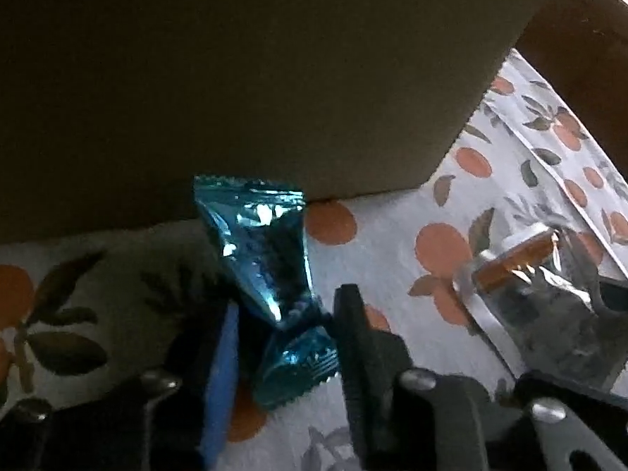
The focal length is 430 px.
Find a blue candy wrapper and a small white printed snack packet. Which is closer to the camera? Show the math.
Blue candy wrapper: at (255, 220), depth ≈ 12.5 cm
Small white printed snack packet: at (537, 280), depth ≈ 15.0 cm
Depths: 12.5 < 15.0
Closer: blue candy wrapper
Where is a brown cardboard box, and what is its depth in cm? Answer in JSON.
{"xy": [8, 29], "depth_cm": 6.9}
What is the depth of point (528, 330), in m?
0.14
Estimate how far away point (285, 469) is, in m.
0.10
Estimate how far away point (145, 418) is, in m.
0.07
